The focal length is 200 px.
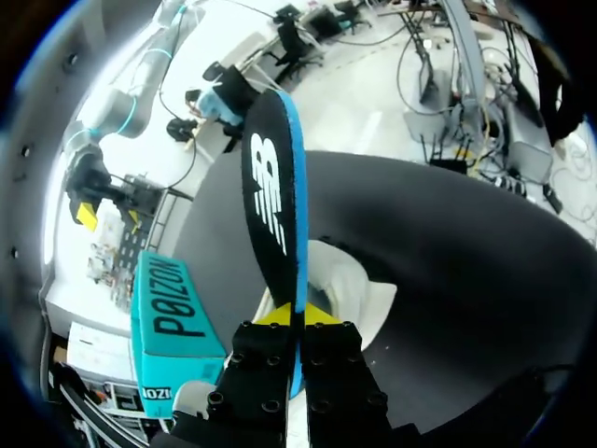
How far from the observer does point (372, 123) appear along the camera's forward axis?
1207mm

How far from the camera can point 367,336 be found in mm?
158

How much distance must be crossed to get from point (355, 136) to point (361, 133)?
0.169 ft

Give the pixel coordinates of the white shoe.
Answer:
(347, 292)

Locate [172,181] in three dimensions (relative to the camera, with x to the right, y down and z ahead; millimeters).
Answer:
(-1843, -695, 2352)

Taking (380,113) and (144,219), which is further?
(144,219)

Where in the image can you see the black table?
[466, 281]

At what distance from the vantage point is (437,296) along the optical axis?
14.0 cm

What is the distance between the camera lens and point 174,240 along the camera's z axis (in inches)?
104.15

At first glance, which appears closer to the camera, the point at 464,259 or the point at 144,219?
the point at 464,259

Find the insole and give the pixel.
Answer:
(275, 187)

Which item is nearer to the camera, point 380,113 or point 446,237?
point 446,237

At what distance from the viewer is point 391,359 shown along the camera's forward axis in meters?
0.144

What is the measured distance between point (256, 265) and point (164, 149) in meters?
2.831

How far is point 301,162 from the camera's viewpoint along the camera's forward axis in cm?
8.9

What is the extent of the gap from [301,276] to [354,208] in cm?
15.3

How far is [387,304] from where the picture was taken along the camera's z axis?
0.160 m

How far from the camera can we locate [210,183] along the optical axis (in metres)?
0.628

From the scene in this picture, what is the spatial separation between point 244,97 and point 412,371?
215.8 cm

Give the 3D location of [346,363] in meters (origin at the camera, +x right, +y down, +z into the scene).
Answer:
(0.019, 0.056, 0.067)
